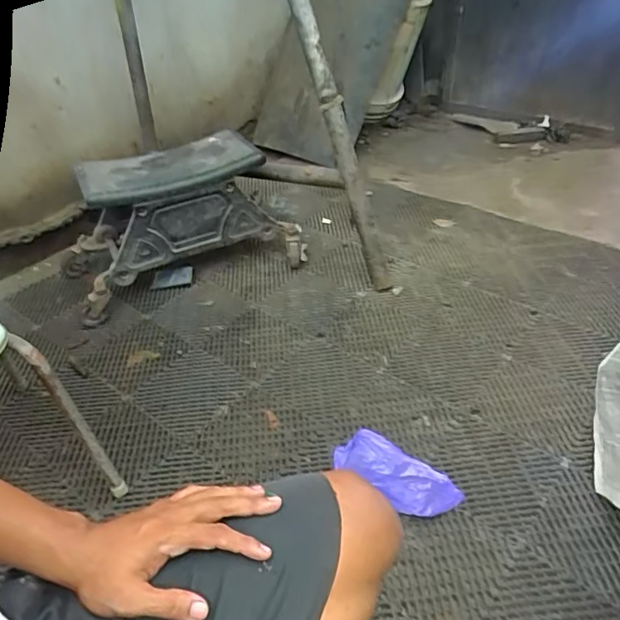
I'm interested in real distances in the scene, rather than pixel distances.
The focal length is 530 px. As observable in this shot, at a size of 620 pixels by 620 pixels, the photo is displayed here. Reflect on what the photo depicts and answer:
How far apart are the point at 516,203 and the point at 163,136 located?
157.7 centimetres

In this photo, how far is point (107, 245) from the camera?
149.3cm

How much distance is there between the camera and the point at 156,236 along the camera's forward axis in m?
1.33

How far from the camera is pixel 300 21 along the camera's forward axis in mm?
1174

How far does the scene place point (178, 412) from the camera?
44.18 inches

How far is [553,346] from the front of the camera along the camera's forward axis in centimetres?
119.9

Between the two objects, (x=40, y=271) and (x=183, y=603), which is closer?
(x=183, y=603)

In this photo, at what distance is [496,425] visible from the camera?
1.04 metres

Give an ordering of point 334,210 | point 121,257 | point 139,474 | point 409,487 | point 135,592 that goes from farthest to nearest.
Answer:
point 334,210, point 121,257, point 139,474, point 409,487, point 135,592

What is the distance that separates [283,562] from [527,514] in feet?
1.88

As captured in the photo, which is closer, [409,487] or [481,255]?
[409,487]

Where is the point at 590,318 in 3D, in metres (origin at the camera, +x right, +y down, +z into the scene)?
(0.672, 0.021, 1.261)

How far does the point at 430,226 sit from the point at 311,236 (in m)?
0.38

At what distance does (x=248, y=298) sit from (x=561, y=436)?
0.83 metres

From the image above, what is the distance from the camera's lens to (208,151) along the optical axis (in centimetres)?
140.4

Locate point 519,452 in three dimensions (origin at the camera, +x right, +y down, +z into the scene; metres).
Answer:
(0.395, 0.268, 0.994)

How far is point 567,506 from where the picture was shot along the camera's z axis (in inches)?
35.53

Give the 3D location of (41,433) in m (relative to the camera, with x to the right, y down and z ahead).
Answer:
(-0.560, 0.257, 1.100)

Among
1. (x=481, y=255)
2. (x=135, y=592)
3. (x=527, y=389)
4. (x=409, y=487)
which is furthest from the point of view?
(x=481, y=255)

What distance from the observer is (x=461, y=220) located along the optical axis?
1640 millimetres

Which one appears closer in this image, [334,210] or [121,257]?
[121,257]

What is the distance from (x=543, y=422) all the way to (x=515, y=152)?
4.598ft

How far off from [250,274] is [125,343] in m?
0.40
